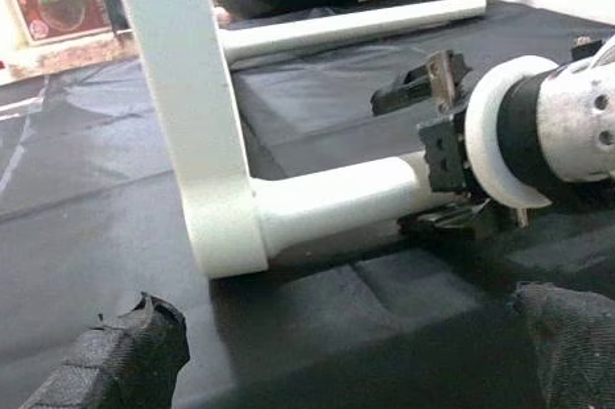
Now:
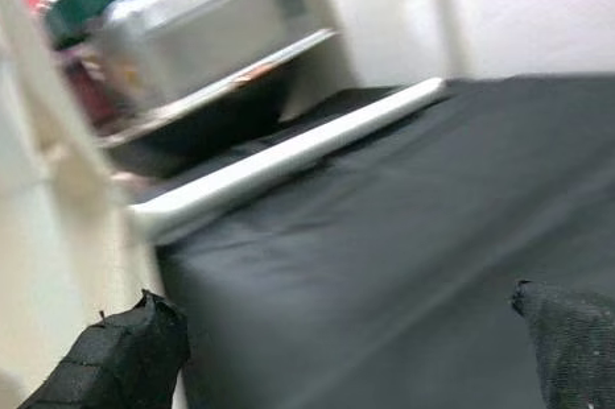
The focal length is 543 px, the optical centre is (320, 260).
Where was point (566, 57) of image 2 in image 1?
[584, 1]
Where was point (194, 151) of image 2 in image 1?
[281, 2]
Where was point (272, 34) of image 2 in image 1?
out of view
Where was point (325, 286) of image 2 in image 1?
[353, 98]
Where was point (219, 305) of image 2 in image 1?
[281, 97]
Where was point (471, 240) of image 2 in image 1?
hidden
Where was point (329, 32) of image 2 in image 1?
out of view
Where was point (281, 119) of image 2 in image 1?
out of view
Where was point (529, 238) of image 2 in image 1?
hidden
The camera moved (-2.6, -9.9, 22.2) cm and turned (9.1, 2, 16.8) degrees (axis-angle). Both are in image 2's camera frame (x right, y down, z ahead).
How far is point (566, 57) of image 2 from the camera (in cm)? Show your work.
In image 1: (584, 1)
Lens distortion: small
Corrected for the turn = (584, 1) rotated by (-9.1, -2, -16.8) degrees = (478, 46)
Disparity in x = 478 − 566 = -88 px
Pixels from centre = 478 − 320 = 158 px
Depth = (focal length × move right − pixels from centre × move ahead) / disparity = (543 × (-2.6) − 158 × 22.2) / (-88) = (-1411.8 − 3507.6) / (-88) = -4919.4 / (-88) = 55.9 cm
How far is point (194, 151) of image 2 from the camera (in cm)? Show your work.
In image 1: (281, 2)
Lens distortion: small
Corrected for the turn = (281, 2) rotated by (-9.1, -2, -16.8) degrees = (208, 122)
Disparity in y = 122 − 151 = -29 px
Pixels from centre = 122 − 260 = -138 px
Depth = (focal length × move down − pixels from centre × move ahead) / disparity = (543 × (-9.9) − (-138) × 22.2) / (-29) = (-5375.7 − (-3063.6)) / (-29) = -2312.1 / (-29) = 79.7 cm
